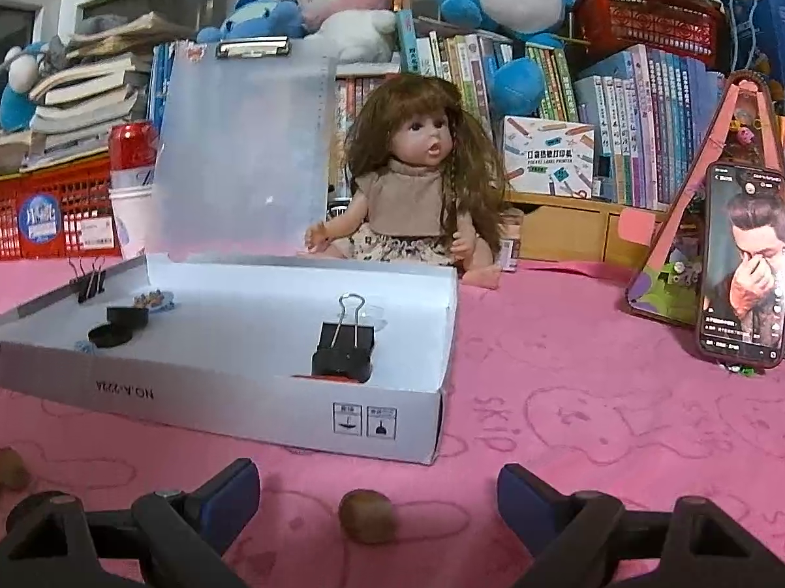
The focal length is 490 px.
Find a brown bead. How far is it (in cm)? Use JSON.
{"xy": [364, 513], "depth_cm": 16.1}
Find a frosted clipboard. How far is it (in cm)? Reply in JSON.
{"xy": [245, 137], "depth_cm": 55.1}
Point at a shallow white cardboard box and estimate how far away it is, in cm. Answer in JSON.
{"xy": [219, 334], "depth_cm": 33.4}
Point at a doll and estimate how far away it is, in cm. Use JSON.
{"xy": [426, 172], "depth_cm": 50.2}
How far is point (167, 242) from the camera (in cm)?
54.2
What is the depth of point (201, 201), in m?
0.546
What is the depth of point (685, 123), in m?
0.534
